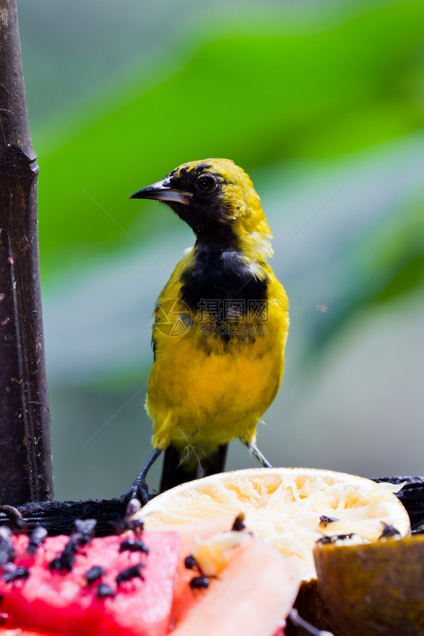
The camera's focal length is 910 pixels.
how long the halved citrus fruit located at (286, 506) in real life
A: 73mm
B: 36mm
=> A
